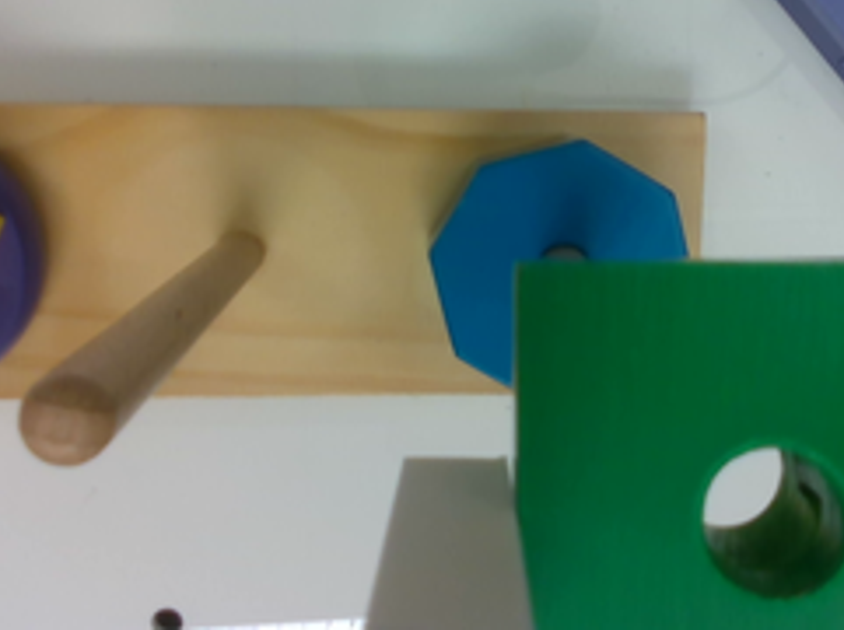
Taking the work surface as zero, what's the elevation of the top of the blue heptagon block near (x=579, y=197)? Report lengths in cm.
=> ~4.6 cm
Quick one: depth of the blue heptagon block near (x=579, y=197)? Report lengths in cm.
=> ~28.8 cm
